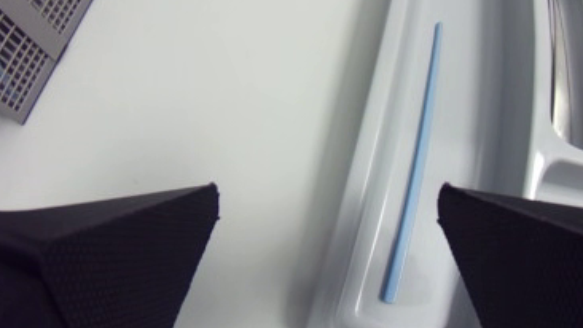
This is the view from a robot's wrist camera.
depth to the surface at (x=62, y=34) = 9.5 in.
the surface at (x=391, y=174) z-depth = 7.7 in.
Distance (the surface at (x=497, y=13), the organizer at (x=477, y=72)) = 2.2 in.
the surface at (x=485, y=10) z-depth = 8.5 in.
real distance the surface at (x=295, y=70) to the surface at (x=391, y=174) = 3.4 in.
